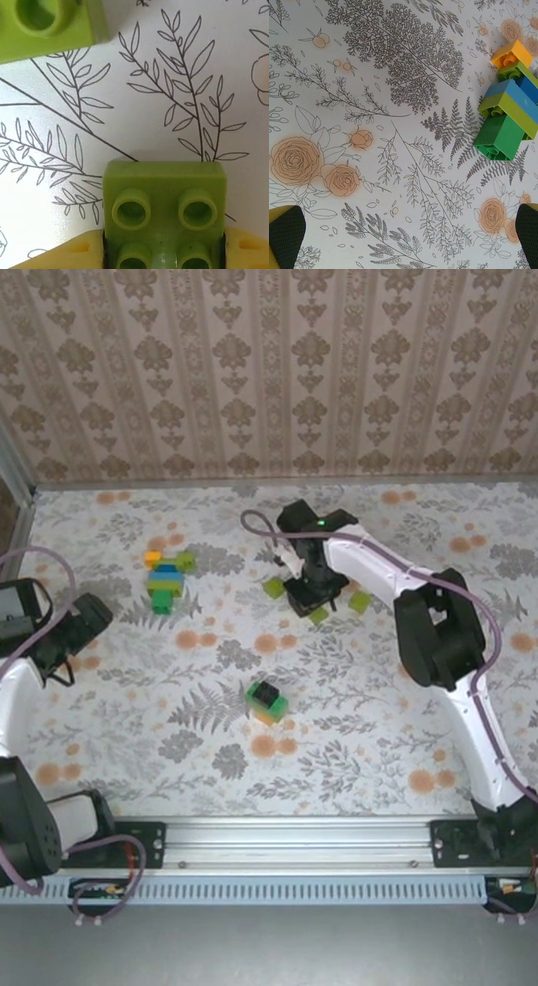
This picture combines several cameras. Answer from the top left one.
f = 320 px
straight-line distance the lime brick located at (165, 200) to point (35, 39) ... 48mm
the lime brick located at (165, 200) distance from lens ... 81mm
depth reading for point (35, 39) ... 62mm
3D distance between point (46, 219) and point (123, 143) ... 34mm
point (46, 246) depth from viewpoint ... 99mm
